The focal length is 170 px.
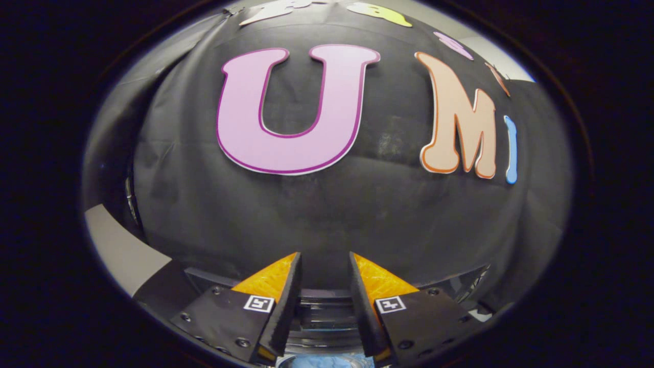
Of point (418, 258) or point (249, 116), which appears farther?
point (418, 258)

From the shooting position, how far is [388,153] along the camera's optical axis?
254 millimetres

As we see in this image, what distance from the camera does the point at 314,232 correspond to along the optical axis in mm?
299

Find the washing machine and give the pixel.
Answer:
(325, 317)

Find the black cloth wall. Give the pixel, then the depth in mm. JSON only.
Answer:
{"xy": [327, 214], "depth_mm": 288}

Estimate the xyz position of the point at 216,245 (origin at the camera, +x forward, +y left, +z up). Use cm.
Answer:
(31.8, 28.0, -15.3)

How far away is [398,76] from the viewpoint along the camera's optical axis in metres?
0.210

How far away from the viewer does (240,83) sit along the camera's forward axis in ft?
0.675

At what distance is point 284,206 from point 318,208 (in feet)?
0.195

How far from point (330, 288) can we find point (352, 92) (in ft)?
1.545

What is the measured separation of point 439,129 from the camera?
0.720 ft

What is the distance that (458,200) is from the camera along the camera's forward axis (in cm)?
29.1

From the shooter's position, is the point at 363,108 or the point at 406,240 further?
the point at 406,240

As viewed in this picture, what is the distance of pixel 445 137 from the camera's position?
22.5cm

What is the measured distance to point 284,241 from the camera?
0.307m

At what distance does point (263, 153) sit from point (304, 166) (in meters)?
0.073

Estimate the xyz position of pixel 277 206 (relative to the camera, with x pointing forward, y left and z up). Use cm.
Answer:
(28.4, 9.6, -3.2)

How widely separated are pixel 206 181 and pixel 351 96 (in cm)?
32.0
